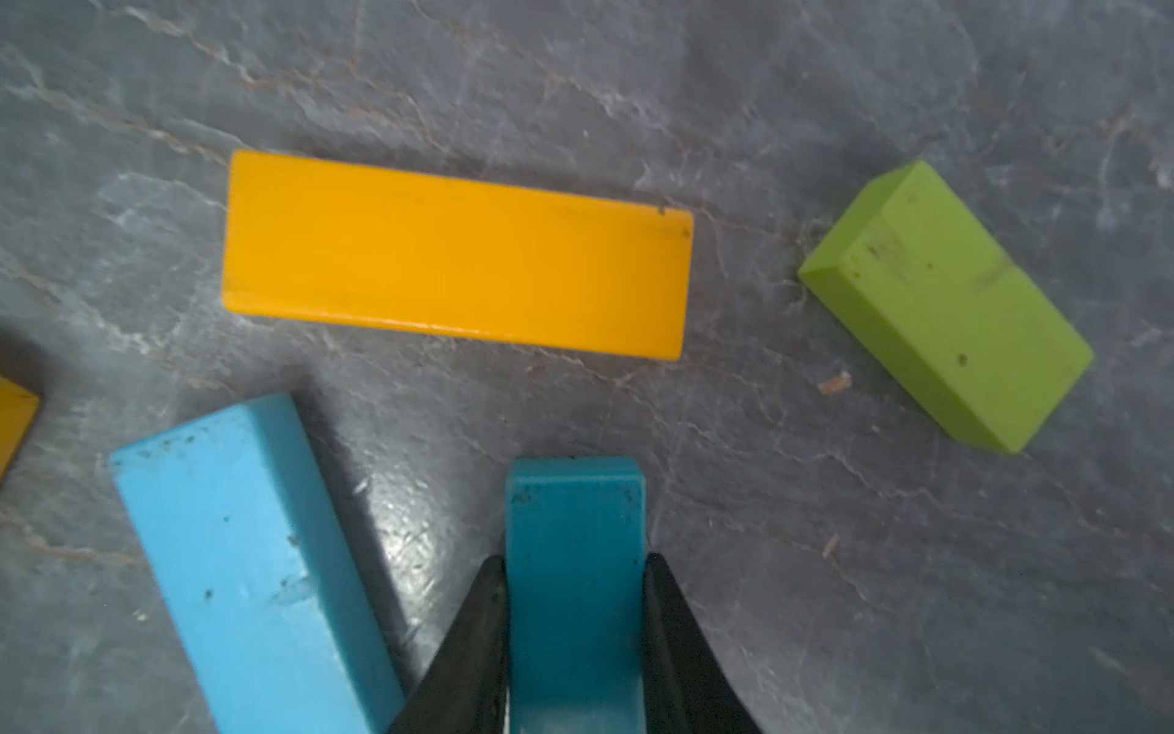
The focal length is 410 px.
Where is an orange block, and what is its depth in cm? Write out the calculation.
Location: (361, 246)
Opposite edges: (227, 230), (687, 279)
Size in the image = √((687 − 227)² + (279 − 230)²) = 463 px
True size ≈ 8.9 cm
Depth = focal length × true size / size in the image = 410 × 8.9 / 463 = 7.9 cm
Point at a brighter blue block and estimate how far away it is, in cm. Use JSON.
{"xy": [222, 487], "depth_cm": 8.0}
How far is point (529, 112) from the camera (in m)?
0.10
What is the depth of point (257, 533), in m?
0.08
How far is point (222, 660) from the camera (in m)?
0.08
